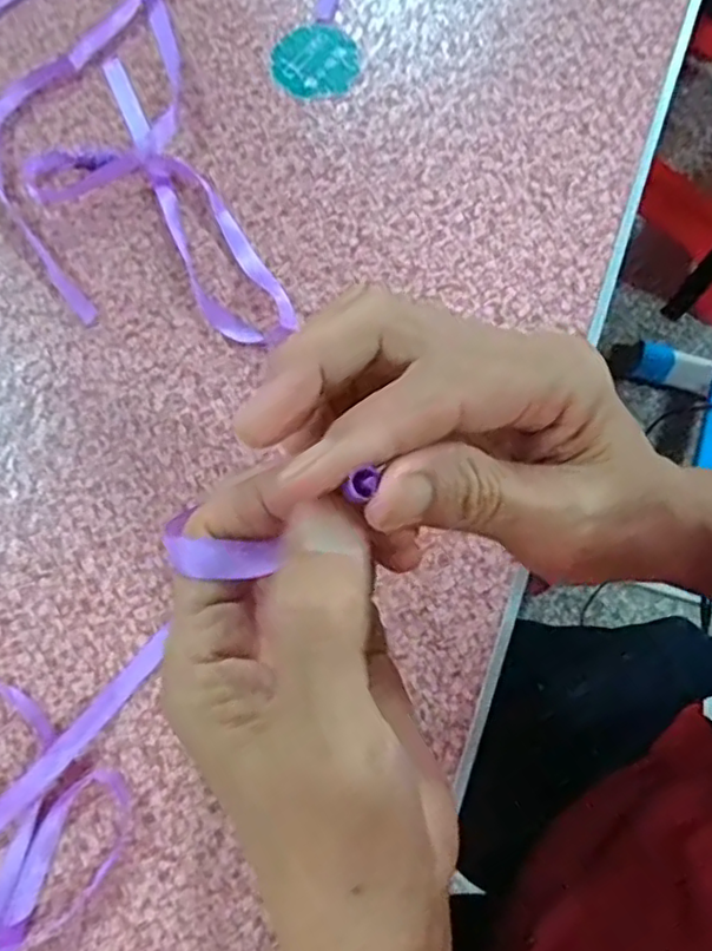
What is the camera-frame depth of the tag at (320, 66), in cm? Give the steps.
Opposite edges: (270, 61), (360, 61)
Actual span parallel to the image plane ≈ 4.8 cm
Span in the image = 360 - 270 = 90 px
Focal length ≈ 740 px
Depth = focal length · actual span / span in the image = 740 · 4.8 / 90 = 39.5 cm
